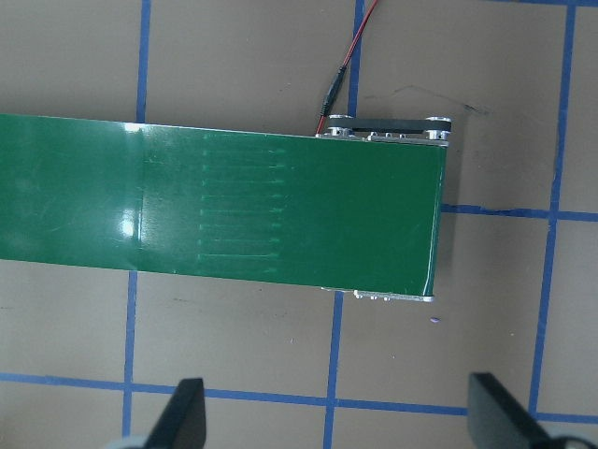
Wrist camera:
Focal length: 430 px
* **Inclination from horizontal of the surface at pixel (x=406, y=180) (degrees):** 1
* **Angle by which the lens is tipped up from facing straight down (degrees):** 5
